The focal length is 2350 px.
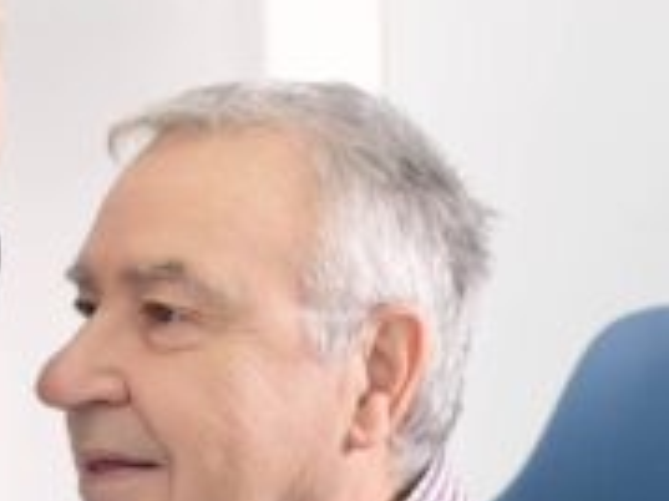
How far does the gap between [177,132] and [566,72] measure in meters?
0.40

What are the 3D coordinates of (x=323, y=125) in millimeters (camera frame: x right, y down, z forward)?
(-6, -72, 1360)

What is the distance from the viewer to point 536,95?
176cm

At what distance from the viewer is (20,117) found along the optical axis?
7.17ft

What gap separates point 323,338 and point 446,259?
95 mm

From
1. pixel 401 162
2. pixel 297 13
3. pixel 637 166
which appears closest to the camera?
pixel 401 162

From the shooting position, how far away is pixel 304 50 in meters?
2.14

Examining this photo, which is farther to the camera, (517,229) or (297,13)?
(297,13)

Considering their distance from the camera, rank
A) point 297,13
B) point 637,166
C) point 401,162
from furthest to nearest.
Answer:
point 297,13
point 637,166
point 401,162

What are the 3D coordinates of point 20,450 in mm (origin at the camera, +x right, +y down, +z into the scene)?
(-306, 195, 2308)

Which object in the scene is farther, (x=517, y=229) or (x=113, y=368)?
(x=517, y=229)

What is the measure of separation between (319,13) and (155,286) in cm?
82

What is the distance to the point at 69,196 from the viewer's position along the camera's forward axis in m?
2.03

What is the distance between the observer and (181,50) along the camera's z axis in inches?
88.4

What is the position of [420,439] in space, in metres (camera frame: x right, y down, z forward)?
(0.05, 0.11, 1.40)

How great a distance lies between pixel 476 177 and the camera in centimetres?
171

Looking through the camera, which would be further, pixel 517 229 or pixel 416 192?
pixel 517 229

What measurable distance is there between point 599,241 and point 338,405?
43cm

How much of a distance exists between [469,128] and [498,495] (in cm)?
31

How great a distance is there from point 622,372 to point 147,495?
1.15 ft

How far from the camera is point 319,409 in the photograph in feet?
4.43

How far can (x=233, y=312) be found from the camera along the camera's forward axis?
1339 mm

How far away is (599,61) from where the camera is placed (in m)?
1.63
